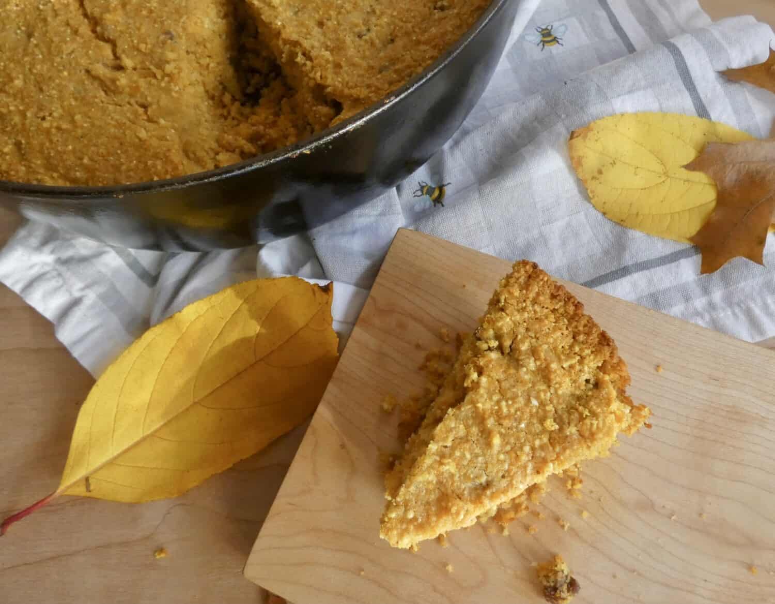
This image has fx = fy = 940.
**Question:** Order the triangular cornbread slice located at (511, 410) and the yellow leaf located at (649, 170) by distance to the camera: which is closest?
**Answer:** the triangular cornbread slice

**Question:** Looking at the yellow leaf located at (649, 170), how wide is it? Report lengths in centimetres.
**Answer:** 6.5 cm

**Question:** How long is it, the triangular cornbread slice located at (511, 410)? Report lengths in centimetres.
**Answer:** 11.0 cm

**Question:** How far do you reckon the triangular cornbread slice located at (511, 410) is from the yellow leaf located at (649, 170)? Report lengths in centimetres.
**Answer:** 13.6 cm

